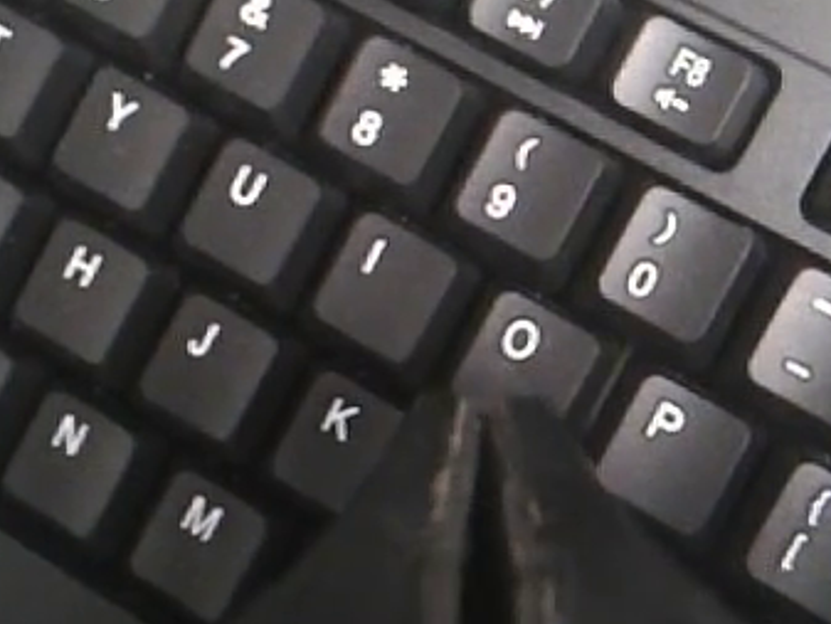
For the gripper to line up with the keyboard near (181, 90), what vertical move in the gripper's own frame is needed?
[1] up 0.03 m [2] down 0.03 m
1
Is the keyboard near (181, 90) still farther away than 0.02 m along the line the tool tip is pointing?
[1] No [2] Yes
2
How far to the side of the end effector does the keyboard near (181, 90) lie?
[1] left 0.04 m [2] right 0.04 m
1
